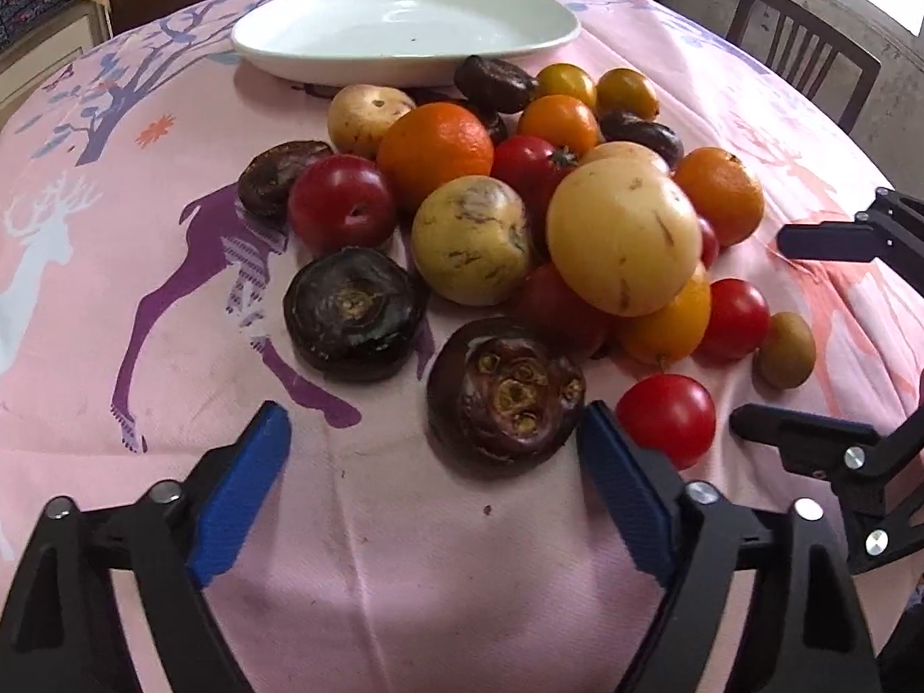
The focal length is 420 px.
**If the arm picks up objects in order from the left of the image to the right, which does it grab first, the dark wrinkled round fruit seen at x=354, y=308 or the red tomato seen at x=667, y=413?**
the dark wrinkled round fruit

**Compared with the right side of the image, does the left side show more or less of the dark brown fruit seen at x=267, y=183?**
more

**Drawing a vertical divider line midway between the dark brown fruit seen at x=267, y=183 and the red tomato seen at x=667, y=413, which side of it is the red tomato seen at x=667, y=413 on, right or left?**
right

**If the camera's near clipping plane were pushed steadily outward, which of the red tomato seen at x=667, y=413 or the dark brown fruit seen at x=267, y=183 would get clipped first?**
the red tomato

**Would the red tomato seen at x=667, y=413 lead if the dark brown fruit seen at x=267, y=183 and the red tomato seen at x=667, y=413 got reeled in toward the camera together?**
yes

